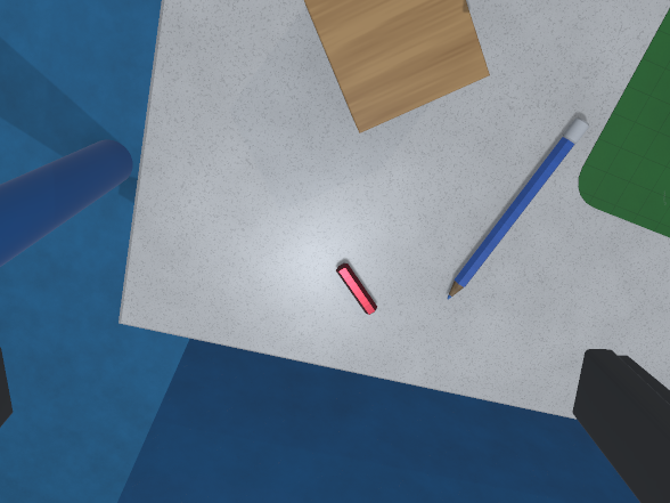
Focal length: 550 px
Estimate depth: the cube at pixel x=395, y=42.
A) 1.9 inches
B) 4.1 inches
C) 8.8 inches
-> C
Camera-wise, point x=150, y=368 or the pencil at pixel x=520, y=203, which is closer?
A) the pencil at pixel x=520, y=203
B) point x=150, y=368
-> A
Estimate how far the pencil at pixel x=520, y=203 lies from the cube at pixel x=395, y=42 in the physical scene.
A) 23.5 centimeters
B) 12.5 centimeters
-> B
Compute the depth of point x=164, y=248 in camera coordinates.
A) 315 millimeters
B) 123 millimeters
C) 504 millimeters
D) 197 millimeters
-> A
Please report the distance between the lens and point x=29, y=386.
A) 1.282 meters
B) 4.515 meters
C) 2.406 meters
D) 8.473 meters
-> A
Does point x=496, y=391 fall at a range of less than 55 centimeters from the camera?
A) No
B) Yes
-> B
